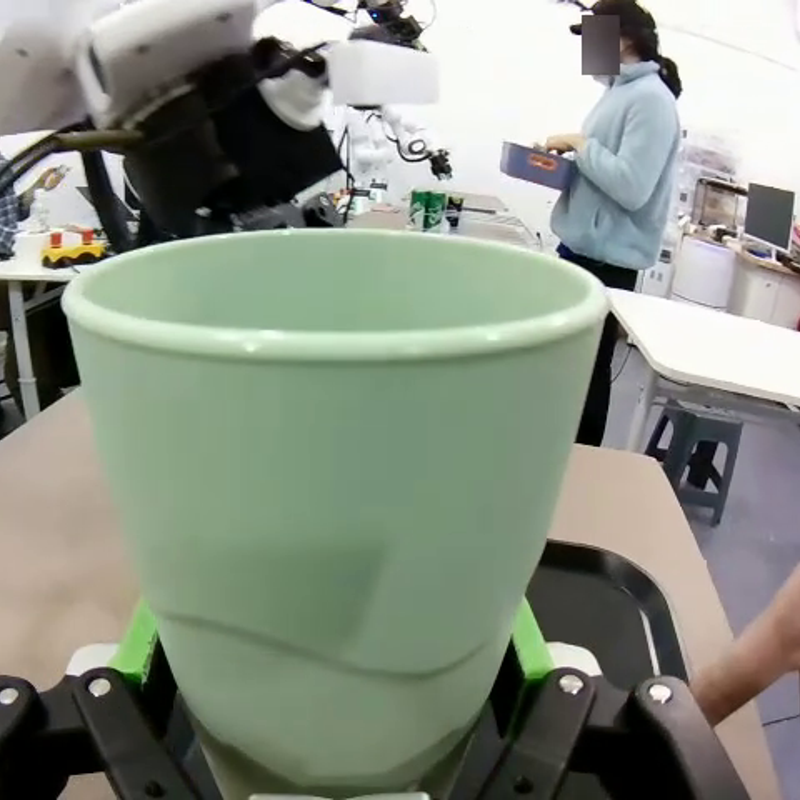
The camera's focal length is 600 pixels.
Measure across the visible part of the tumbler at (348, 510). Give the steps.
Actual size ≈ 5.8 cm
Edge pixels: (124, 521), (557, 500)
Apparent size = √((557 - 124)² + (521 - 500)²) = 434 px
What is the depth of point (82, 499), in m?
0.426
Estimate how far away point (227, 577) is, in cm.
7.0
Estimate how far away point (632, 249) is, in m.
1.474
